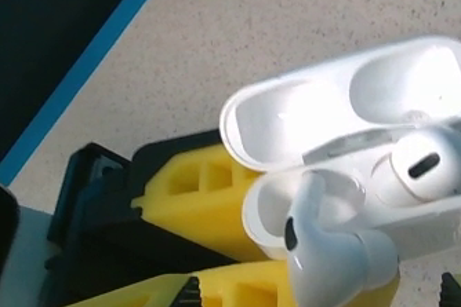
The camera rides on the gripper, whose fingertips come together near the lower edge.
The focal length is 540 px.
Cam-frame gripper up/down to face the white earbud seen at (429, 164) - Up.
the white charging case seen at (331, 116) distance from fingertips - 4 cm.
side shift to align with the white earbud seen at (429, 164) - Right 2 cm.
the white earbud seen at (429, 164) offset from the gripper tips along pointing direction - 2 cm.
